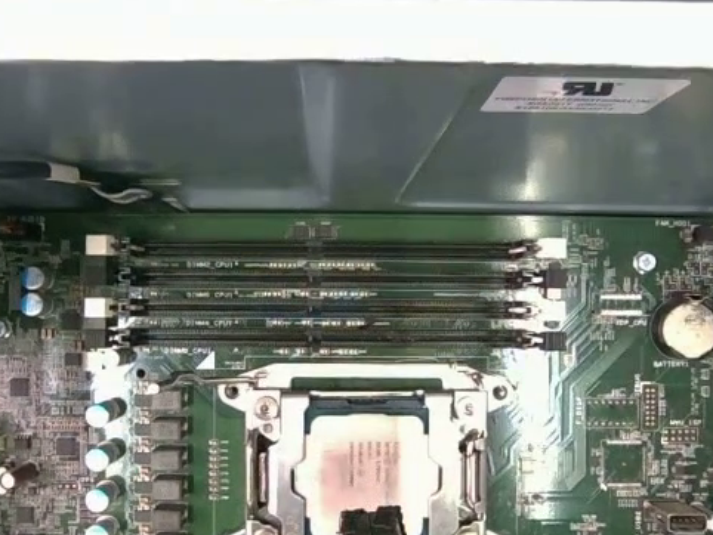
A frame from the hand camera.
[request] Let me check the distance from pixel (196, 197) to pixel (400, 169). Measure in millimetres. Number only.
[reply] 76
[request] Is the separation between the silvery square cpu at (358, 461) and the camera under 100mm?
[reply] no
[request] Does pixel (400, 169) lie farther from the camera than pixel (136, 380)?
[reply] no
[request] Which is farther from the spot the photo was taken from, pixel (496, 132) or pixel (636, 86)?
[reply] pixel (496, 132)
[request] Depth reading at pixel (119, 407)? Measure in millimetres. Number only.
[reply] 201
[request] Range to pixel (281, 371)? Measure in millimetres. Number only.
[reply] 203
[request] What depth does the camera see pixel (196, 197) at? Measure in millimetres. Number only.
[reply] 195
